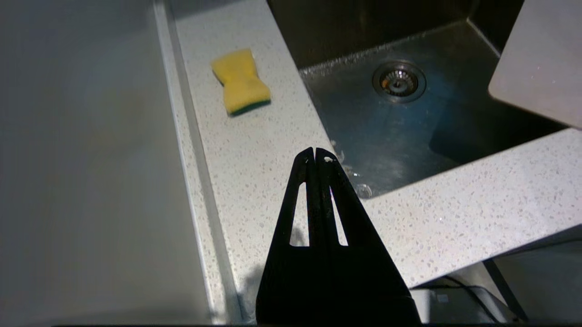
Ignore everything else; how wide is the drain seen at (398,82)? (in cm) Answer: 10.8
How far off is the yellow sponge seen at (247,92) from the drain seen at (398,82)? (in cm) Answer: 37.1
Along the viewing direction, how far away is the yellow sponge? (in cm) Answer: 38.0
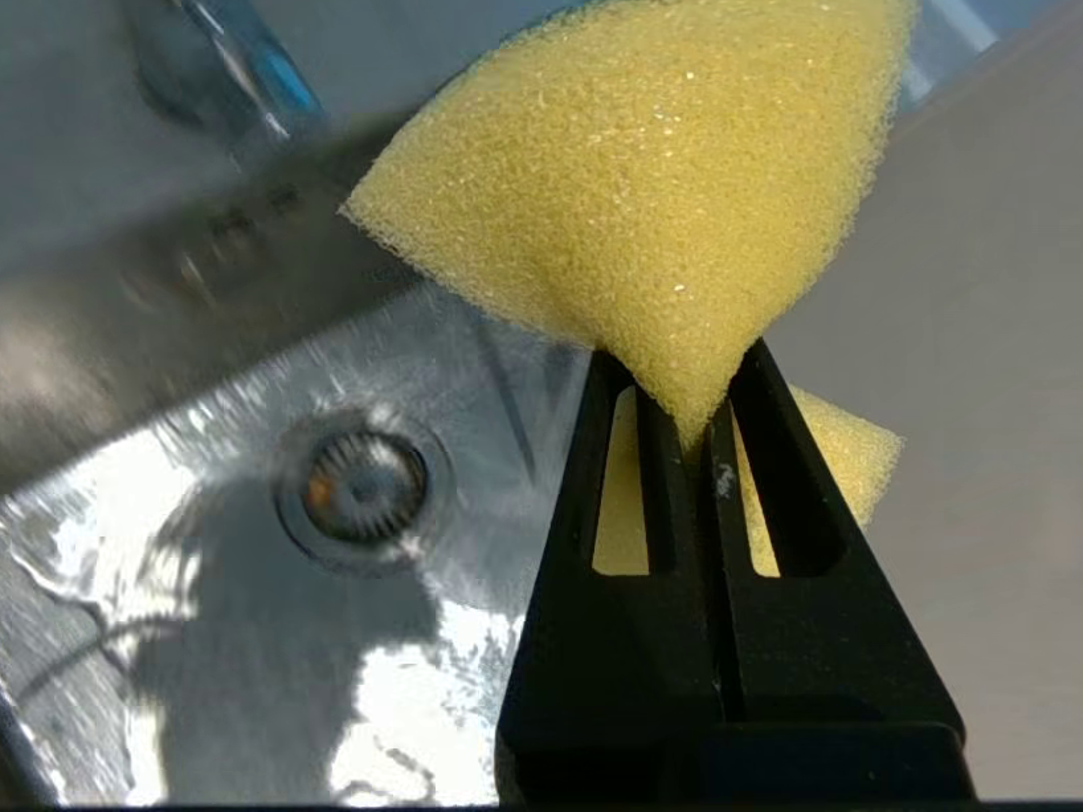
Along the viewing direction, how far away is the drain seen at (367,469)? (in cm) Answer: 54.4
